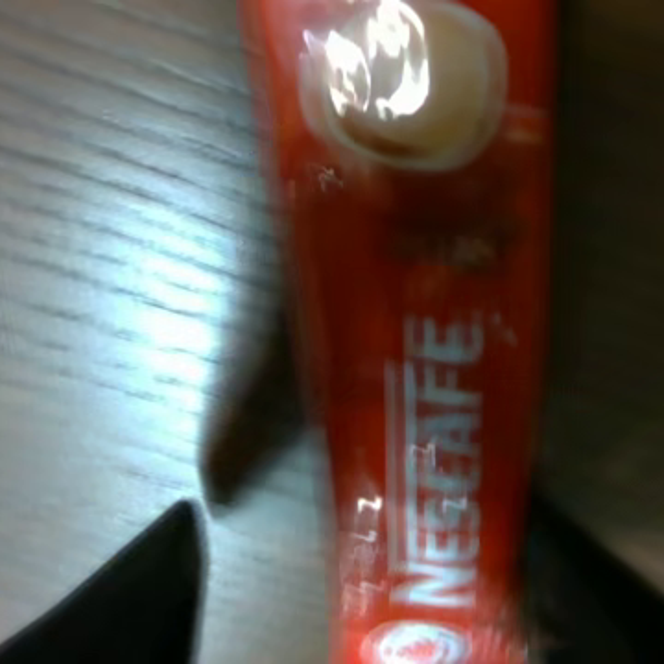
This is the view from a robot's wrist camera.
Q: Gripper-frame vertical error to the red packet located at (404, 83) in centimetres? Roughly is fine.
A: up 7 cm
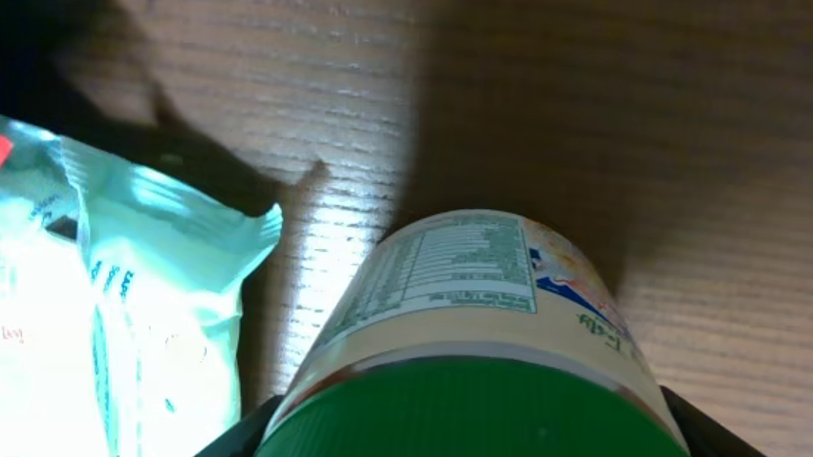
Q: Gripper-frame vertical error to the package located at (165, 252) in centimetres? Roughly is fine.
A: up 3 cm
